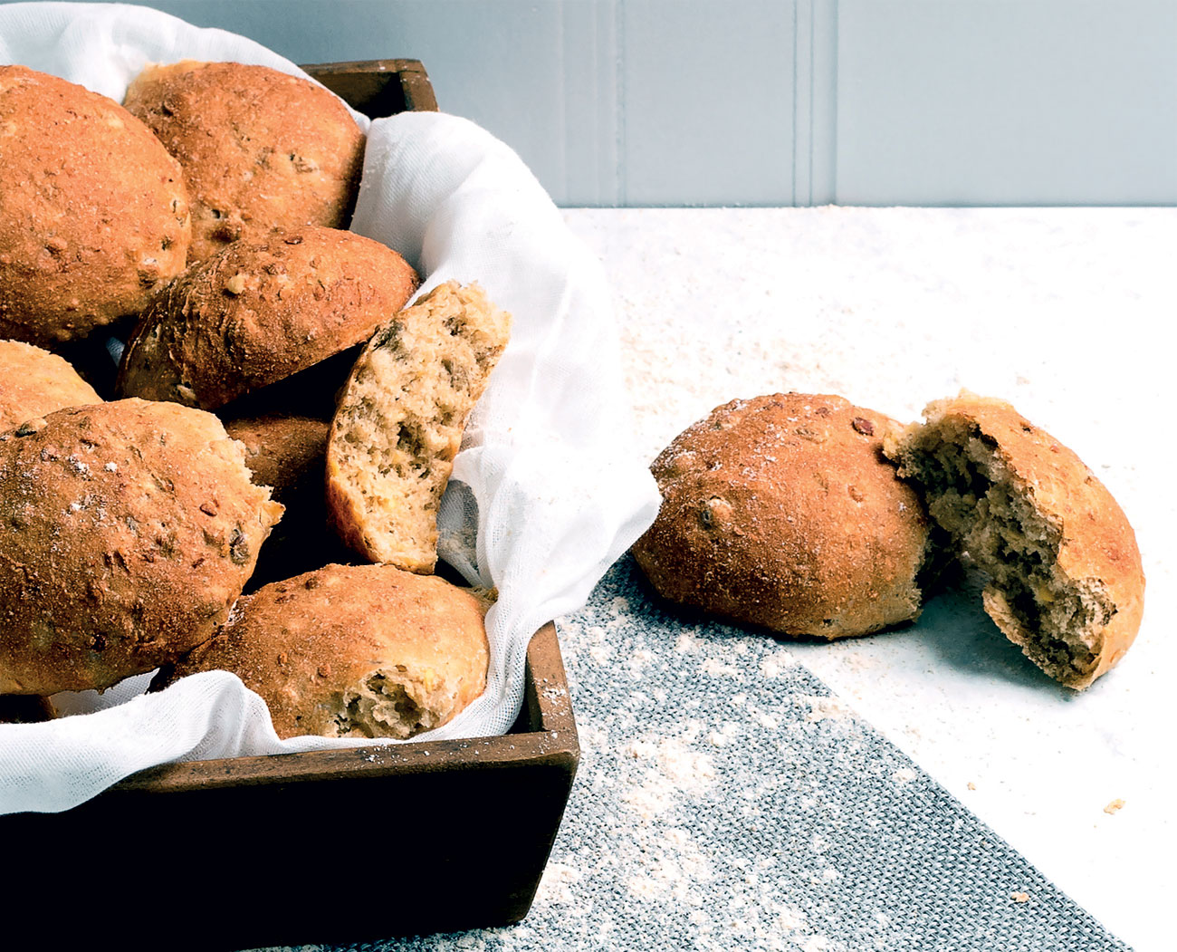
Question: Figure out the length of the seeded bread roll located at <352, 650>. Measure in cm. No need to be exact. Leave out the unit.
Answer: 10

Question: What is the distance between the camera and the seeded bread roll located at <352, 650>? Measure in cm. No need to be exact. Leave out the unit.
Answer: 59

